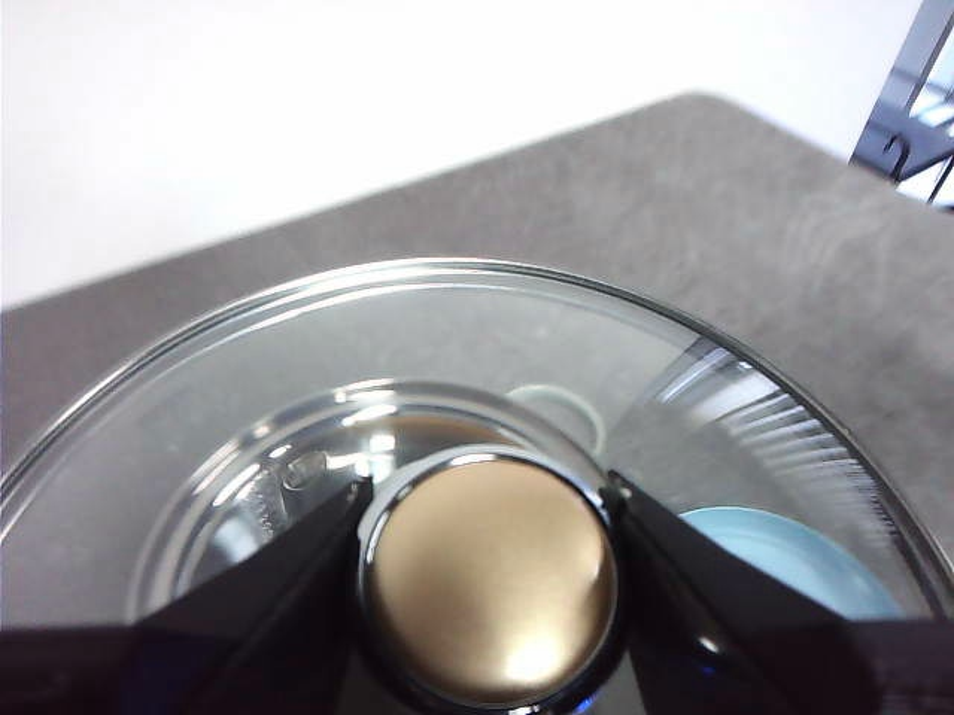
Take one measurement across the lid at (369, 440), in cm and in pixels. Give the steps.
True size ≈ 21.1 cm
Endpoints: (36, 444), (844, 436)
Size in the image = √((844 − 36)² + (444 − 436)²) = 808 px
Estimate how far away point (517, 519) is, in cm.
10.3
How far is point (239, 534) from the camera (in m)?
0.18
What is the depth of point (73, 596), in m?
0.19
